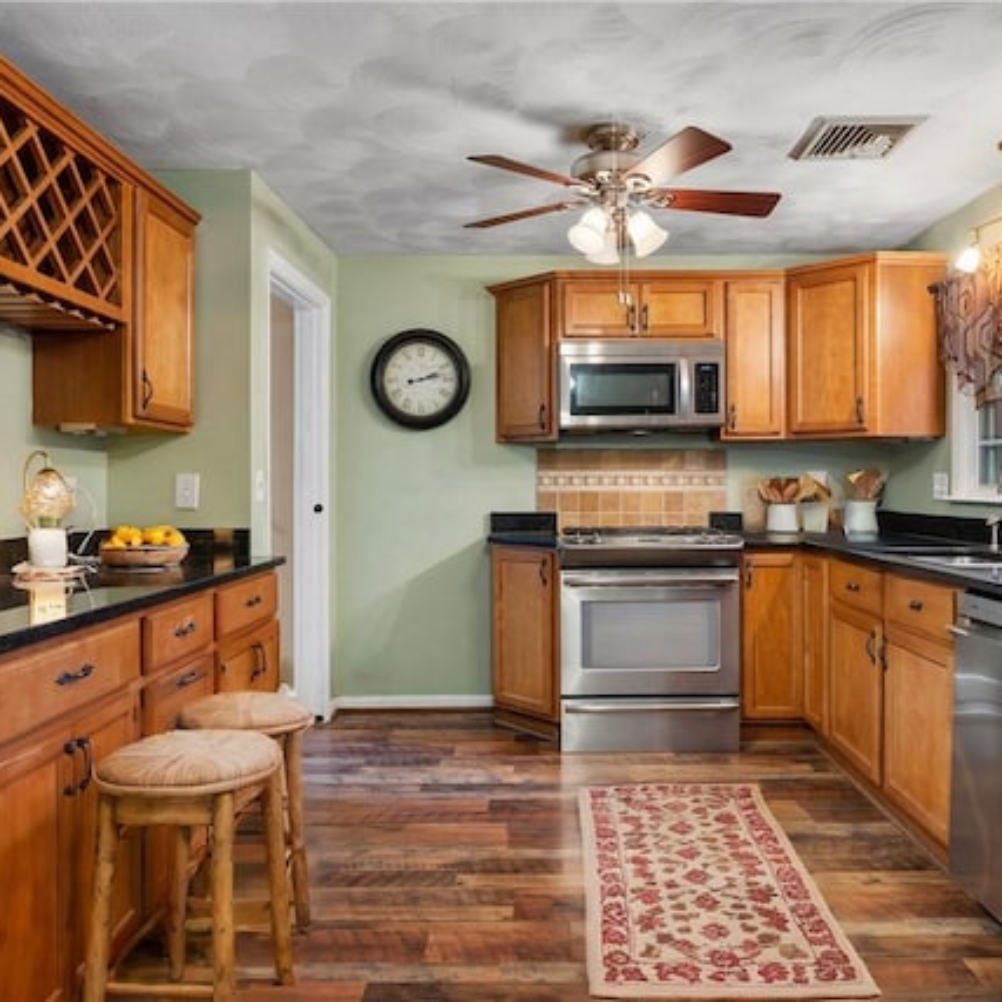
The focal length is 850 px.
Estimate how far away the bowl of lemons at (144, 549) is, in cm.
260.9
